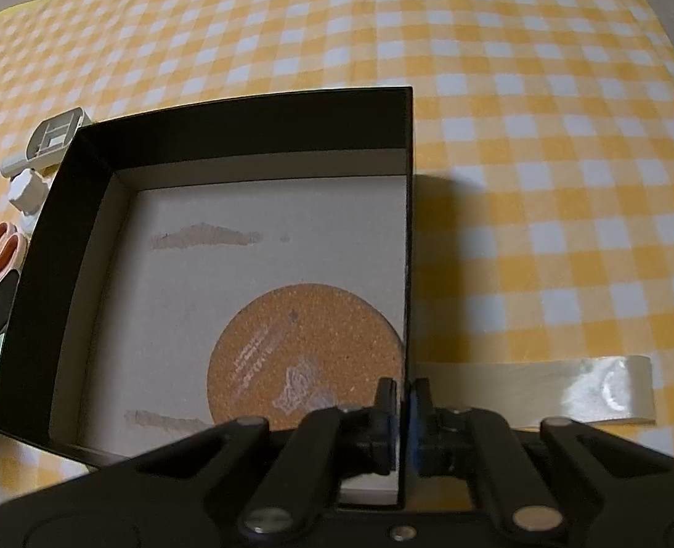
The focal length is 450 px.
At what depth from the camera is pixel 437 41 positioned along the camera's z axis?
33.6 cm

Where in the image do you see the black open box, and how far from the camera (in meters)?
[249,118], 0.227 meters

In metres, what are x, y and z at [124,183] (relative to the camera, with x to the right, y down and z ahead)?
(-0.135, -0.055, 0.267)

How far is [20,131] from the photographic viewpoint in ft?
1.292

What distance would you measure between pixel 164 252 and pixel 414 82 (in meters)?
0.210

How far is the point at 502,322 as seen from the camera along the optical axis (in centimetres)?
23.4

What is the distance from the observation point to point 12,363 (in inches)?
7.12

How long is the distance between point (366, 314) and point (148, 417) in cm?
12.7

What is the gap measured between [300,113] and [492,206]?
0.411 ft

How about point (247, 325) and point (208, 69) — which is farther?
point (208, 69)

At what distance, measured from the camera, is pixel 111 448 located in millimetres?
212

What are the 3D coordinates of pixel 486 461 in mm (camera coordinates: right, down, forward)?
(24, 31, 69)

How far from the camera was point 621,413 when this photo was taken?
7.66 inches

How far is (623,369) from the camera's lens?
205 mm

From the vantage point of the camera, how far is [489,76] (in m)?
0.311

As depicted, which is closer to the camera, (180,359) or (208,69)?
(180,359)

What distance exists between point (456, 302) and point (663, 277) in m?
0.129

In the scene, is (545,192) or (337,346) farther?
(545,192)

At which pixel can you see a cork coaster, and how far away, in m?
(305, 352), 0.219 m
